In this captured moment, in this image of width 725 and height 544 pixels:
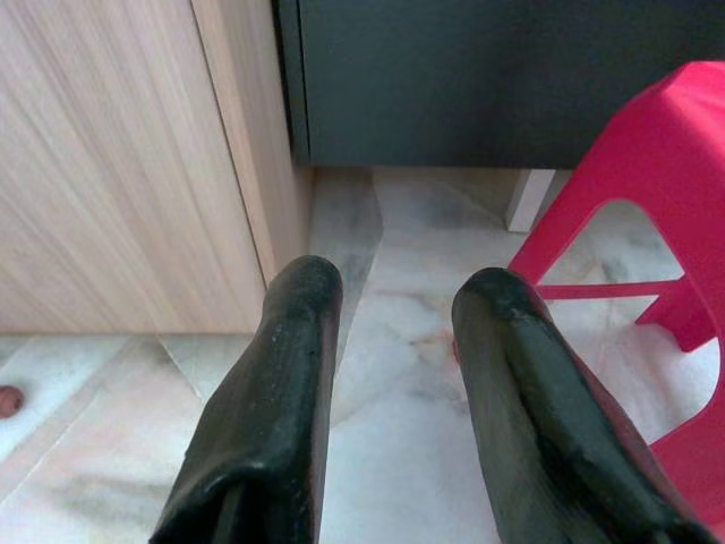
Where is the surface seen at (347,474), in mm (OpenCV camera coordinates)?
(-20, 251, 564)

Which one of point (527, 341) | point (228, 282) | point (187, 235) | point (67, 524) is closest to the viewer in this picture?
point (527, 341)

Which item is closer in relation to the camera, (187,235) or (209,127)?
(209,127)

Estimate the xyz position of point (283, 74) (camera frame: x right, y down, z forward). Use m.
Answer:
(-0.083, -0.203, 0.481)

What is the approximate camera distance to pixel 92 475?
558mm

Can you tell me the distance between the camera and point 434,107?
50.3cm

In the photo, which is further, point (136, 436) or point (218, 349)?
point (218, 349)

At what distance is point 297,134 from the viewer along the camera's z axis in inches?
20.62

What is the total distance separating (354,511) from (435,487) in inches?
4.01

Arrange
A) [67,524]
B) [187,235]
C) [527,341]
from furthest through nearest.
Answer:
[67,524] > [187,235] > [527,341]

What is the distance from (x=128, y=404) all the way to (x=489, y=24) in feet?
2.038

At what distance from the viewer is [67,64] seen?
0.284m

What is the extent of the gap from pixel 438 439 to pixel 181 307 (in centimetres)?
35.7

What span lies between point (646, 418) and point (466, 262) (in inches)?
13.43

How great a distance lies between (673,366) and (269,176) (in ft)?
2.063

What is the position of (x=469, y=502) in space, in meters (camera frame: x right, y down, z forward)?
(0.127, 0.279, 0.548)

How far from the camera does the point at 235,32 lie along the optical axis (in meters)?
0.295

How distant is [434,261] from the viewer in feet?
2.572

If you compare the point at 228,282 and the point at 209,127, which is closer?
the point at 209,127

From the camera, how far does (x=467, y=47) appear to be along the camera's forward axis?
1.477 ft

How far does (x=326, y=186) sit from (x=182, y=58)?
0.605 m

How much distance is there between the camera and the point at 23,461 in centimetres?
56.4

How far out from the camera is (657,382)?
646 millimetres
